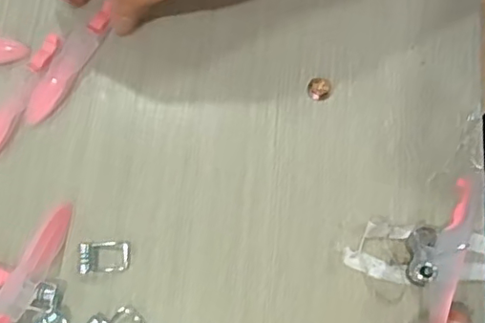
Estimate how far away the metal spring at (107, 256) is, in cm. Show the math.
Edge pixels: (78, 259), (130, 256)
Real size ≈ 2.4 cm
Size in pixels = √((130 − 78)² + (259 − 256)²) = 52 px
Focal length ≈ 560 px
Depth = focal length × real size ÷ size in pixels = 560 × 2.4 ÷ 52 = 25.8 cm
